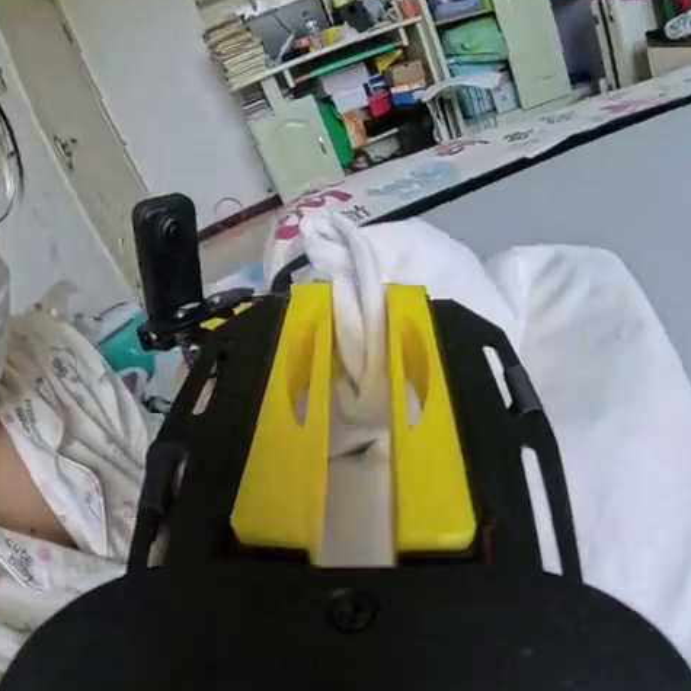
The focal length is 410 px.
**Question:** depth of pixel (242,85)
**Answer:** Looks like 3.0 m.

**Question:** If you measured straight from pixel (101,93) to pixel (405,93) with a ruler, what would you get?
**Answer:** My estimate is 3.2 m.

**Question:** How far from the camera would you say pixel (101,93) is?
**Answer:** It's 3.5 m away.

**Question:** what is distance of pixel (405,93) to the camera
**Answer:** About 3.3 m.

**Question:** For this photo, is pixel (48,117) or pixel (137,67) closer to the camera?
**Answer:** Should be pixel (48,117).

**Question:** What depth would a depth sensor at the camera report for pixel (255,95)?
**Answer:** 3.3 m or so.

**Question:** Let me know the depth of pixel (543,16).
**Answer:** 2.8 m from the camera.

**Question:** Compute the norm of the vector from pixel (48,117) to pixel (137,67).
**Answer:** Roughly 1.4 m.

